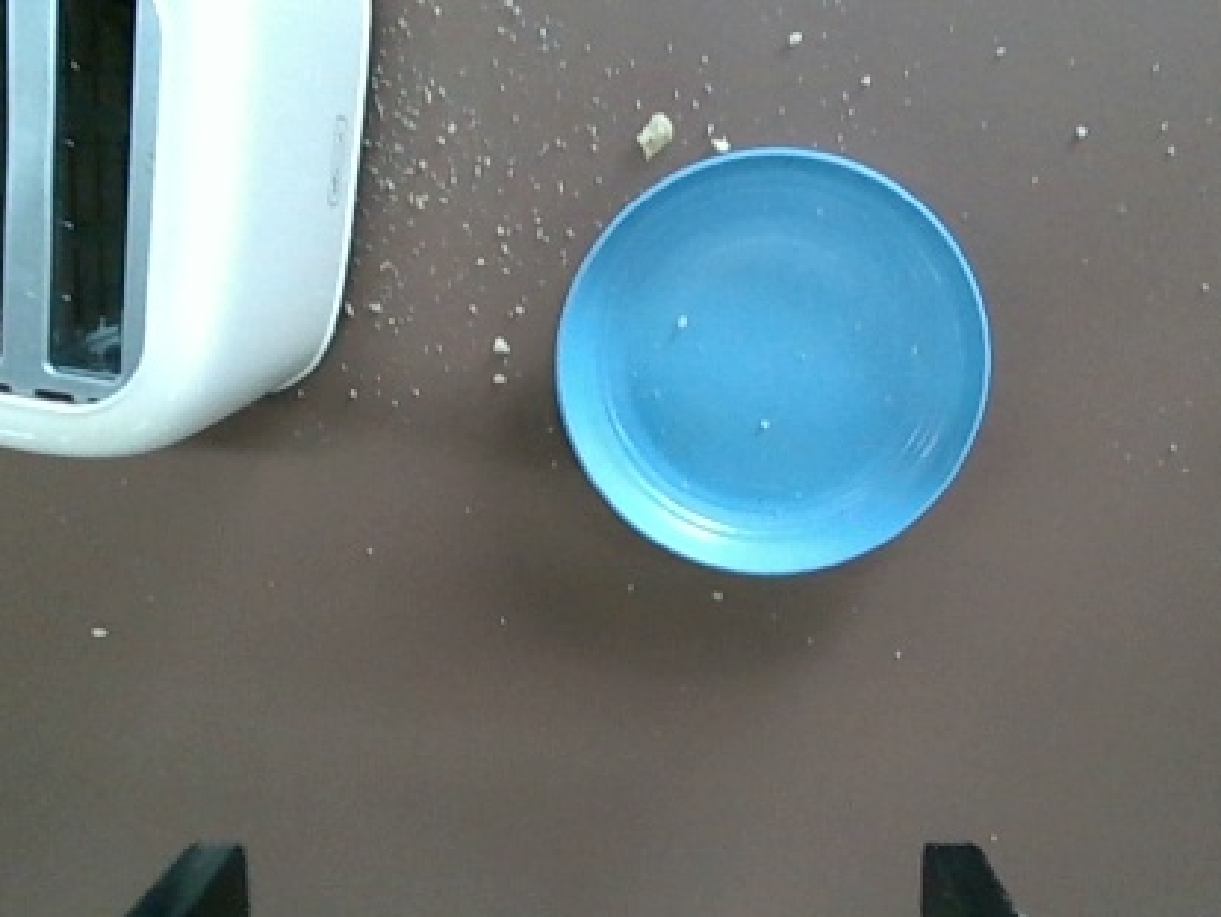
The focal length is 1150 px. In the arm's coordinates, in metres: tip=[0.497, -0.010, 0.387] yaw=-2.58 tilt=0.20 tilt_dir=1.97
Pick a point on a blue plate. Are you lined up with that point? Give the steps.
Blue plate: pixel (774, 328)
Spot straight below the gripper: (665, 339)
Gap right in the picture ≈ 0.050 m
Gap up in the picture ≈ 0.005 m
Picture right, in the arm's axes = (cos(yaw), sin(yaw)) = (cos(-2.58), sin(-2.58)) = (-0.846, -0.533)
Picture up, in the arm's axes = (-sin(yaw), cos(yaw)) = (0.533, -0.846)
Move = gap right × picture right + gap up × picture up = 0.050 × (-0.846, -0.533) + 0.005 × (0.533, -0.846) = (-0.040, -0.031) m
Goal = tip + move = (0.497, -0.010) + (-0.040, -0.031) = (0.457, -0.041) m
Length of the move = √((-0.040)² + (-0.031)²) = 0.051 m
Lined up (within 0.02 m)? 0.051 ≥ 0.02, so no
